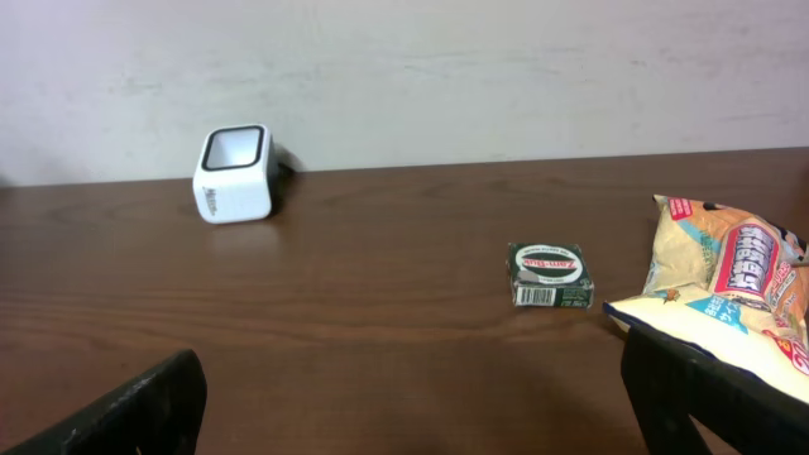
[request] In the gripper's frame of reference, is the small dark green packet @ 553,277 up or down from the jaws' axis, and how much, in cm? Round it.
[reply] down 11cm
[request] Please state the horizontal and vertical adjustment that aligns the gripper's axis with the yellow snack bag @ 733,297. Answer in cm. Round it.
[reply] right 22cm and down 8cm
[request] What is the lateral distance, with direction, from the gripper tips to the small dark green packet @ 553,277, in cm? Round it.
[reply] right 12cm
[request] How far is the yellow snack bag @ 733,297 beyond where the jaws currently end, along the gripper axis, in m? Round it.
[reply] 0.15m
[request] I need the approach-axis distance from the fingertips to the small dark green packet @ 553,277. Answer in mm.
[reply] 221mm
